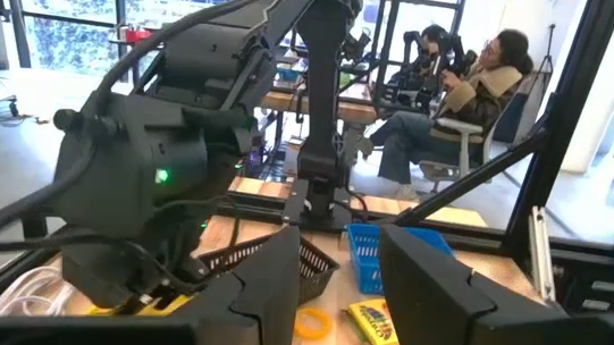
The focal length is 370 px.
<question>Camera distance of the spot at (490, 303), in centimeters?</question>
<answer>~6.1 centimeters</answer>
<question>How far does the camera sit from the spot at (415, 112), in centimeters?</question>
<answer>~215.2 centimeters</answer>
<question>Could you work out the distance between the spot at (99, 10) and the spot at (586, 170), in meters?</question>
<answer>~5.431 meters</answer>
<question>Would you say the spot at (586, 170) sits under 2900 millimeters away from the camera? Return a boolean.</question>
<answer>false</answer>
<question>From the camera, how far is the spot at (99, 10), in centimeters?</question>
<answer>~404.4 centimeters</answer>
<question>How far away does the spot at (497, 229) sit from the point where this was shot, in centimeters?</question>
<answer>~70.1 centimeters</answer>
